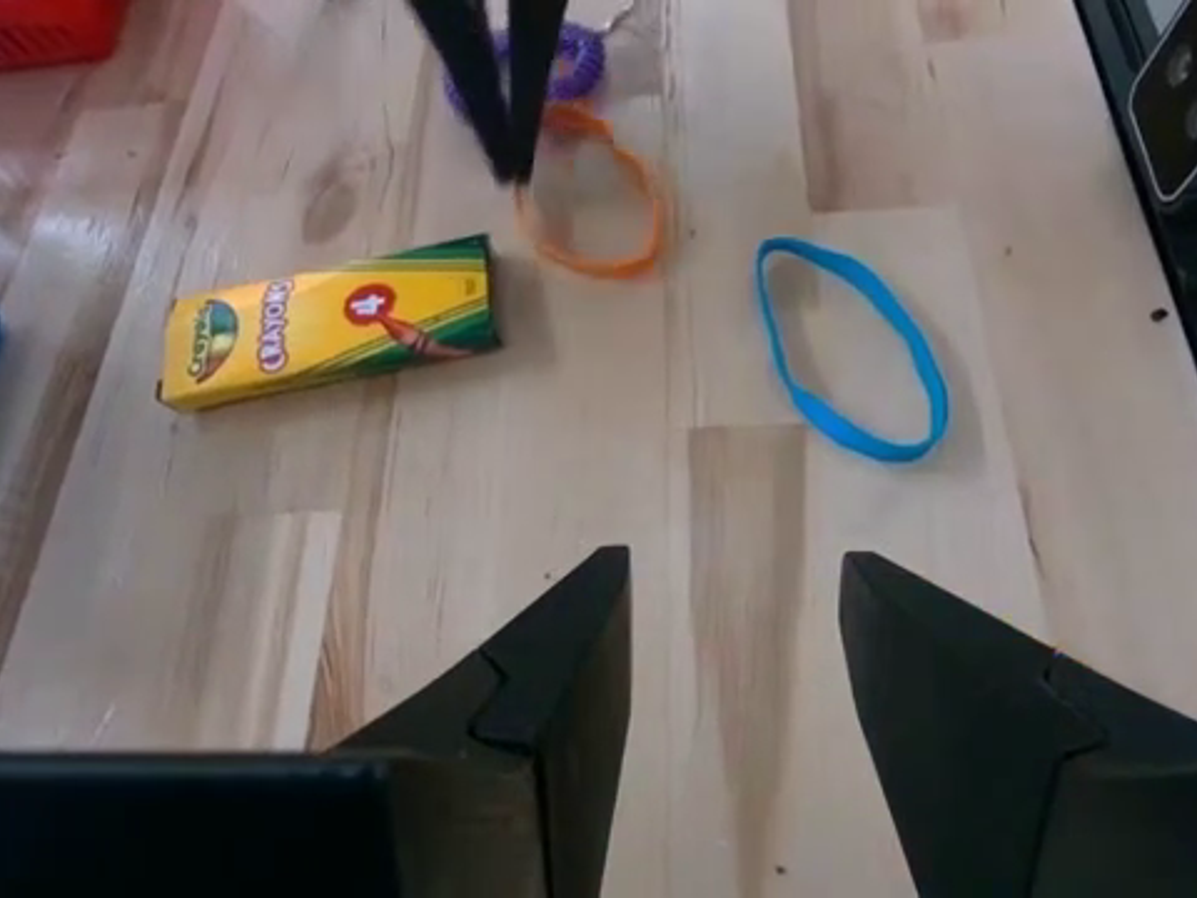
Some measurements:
(1) For a person standing where the camera is and facing the same way, which hand, left or right, is nearer to the yellow crayon box at <390, 313>?
Solution: left
(2) To set a sponge in the same half of the image as the yellow crayon box at <390, 313>, should the robot put it in the right or left half?
Solution: left
